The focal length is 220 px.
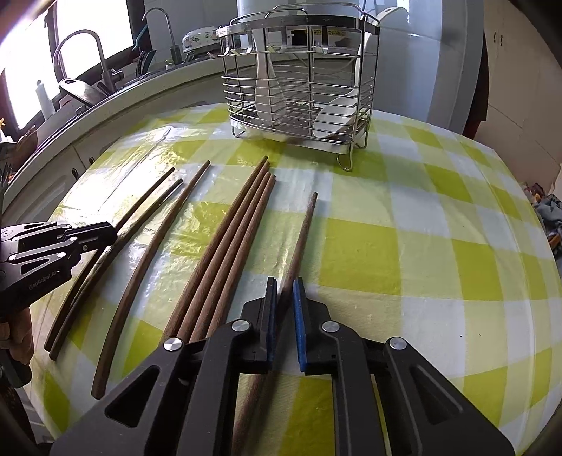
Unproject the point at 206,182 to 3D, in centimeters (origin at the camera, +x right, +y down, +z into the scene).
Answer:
(-7.7, -4.9, 20.6)

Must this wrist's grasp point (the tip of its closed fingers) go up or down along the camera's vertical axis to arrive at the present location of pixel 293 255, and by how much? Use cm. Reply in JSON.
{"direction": "up", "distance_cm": 2.0}

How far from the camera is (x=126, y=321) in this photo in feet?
0.39

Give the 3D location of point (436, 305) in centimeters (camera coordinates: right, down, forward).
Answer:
(10.6, 5.1, 11.6)

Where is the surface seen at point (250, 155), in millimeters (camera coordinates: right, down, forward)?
(-36, -85, 230)

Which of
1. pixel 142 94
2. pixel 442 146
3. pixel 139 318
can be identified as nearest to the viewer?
pixel 139 318

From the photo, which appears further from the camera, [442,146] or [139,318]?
[442,146]

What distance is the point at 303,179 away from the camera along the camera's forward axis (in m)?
0.20

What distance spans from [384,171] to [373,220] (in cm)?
7.4

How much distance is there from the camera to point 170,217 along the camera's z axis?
0.17 m

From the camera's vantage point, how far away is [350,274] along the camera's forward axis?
0.14 m

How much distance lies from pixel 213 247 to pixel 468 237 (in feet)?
0.73

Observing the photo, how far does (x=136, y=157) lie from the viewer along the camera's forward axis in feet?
0.88

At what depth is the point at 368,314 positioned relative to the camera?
0.392 feet

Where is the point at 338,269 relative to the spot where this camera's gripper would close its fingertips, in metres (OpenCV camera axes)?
(0.037, -0.011, 0.011)

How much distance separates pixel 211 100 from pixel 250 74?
0.417 ft

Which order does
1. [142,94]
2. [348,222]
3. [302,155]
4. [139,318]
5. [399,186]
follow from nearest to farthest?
[139,318]
[348,222]
[399,186]
[302,155]
[142,94]

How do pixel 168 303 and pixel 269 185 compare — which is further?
pixel 269 185

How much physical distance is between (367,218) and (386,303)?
72mm

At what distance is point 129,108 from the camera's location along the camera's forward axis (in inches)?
14.21

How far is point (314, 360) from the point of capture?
6.7cm

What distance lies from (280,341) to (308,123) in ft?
0.62

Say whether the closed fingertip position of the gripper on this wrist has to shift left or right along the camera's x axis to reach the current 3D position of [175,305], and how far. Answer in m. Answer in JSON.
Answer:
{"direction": "left", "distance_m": 0.074}

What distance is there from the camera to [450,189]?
0.18 meters

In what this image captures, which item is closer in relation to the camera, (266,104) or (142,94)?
(266,104)

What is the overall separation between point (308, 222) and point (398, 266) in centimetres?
7.6

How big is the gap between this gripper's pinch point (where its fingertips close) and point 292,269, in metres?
0.02
